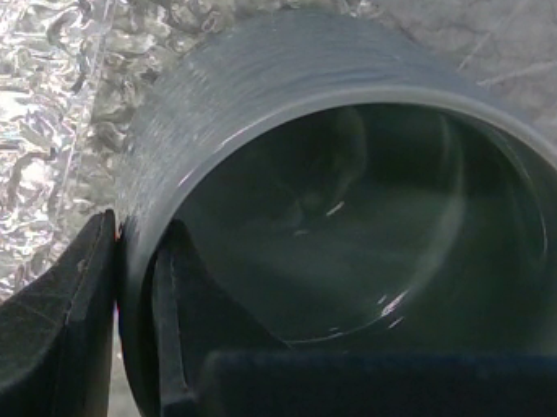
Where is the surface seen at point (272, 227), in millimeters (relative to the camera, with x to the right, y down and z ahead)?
(-2, 5, 190)

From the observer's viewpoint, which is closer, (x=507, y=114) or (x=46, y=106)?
(x=507, y=114)

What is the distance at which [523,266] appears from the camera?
0.160 meters

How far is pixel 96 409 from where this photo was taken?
108 millimetres

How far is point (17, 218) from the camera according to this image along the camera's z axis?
0.667 feet

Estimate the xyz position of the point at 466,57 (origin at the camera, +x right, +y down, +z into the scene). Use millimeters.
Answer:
(53, -44, 210)

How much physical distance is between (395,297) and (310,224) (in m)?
0.028

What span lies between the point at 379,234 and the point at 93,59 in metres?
0.091

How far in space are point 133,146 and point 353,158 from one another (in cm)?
5.8

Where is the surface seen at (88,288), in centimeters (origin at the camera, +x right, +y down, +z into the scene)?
(-2.8, 1.2, 10.2)

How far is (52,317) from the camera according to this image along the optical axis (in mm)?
89

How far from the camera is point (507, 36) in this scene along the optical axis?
0.687 feet

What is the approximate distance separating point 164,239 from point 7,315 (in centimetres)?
4.0

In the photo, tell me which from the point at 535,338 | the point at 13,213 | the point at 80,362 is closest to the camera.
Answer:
the point at 80,362

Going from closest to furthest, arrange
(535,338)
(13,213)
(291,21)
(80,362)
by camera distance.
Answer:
(80,362), (535,338), (291,21), (13,213)

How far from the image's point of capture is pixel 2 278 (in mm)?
209

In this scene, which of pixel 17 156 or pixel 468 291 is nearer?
pixel 468 291

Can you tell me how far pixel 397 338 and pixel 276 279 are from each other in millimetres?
32

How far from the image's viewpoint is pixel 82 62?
0.627 ft

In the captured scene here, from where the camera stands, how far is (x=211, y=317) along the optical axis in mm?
92

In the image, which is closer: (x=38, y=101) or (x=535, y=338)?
(x=535, y=338)

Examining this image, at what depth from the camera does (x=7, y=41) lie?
18.6 cm

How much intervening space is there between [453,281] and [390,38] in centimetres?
6.1
